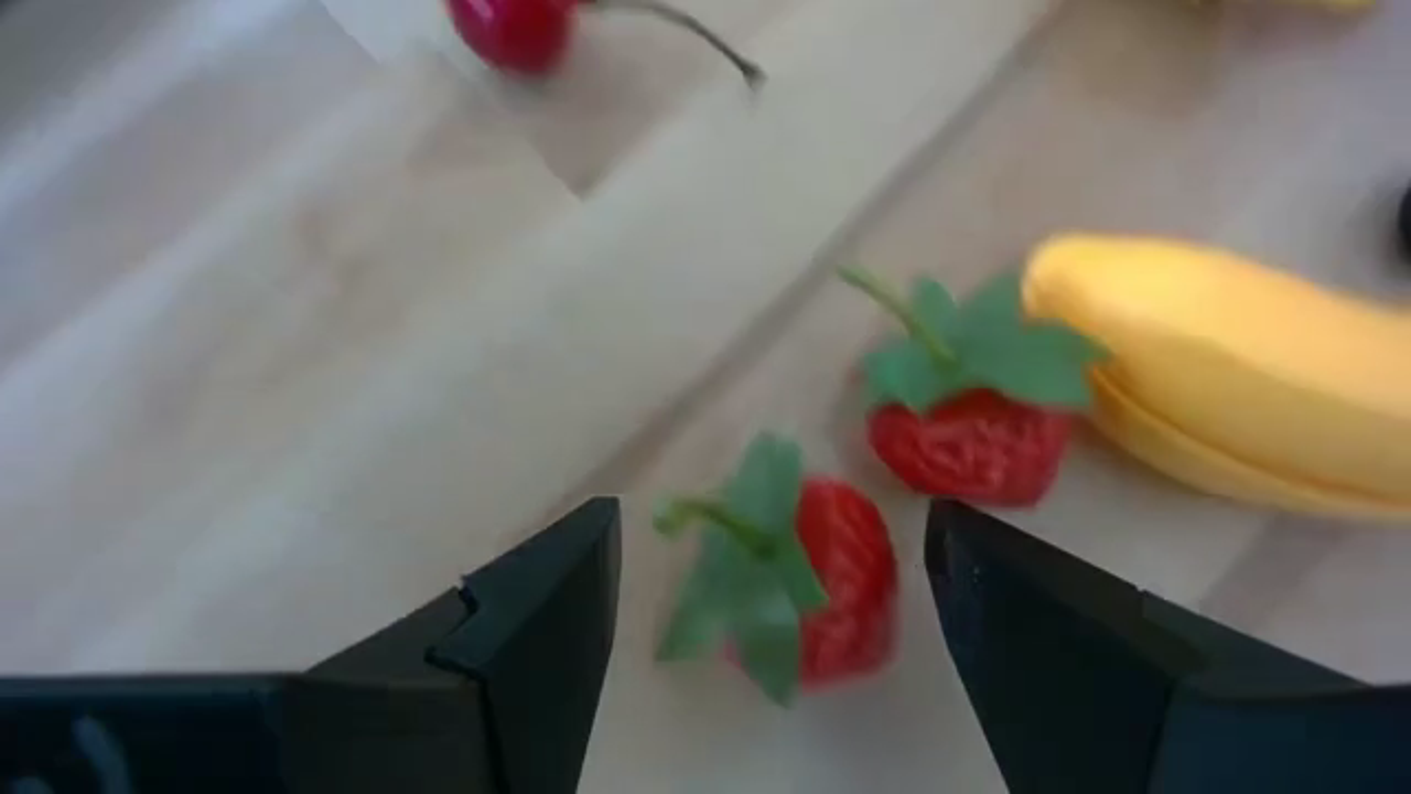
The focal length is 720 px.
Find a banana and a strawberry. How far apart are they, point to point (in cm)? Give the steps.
Banana: at (1235, 378), depth ≈ 10.4 cm
Strawberry: at (796, 578), depth ≈ 10.2 cm
Offset in the image plane ≈ 7.1 cm
Depth offset = 10.4 - 10.2 = 0.2 cm
Total distance = sqrt(offset in the image plane^2 + depth offset^2) = sqrt(7.1^2 + 0.2^2) = 7.1 cm
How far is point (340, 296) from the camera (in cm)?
12.5
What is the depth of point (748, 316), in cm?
12.9
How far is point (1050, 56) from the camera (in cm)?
13.9
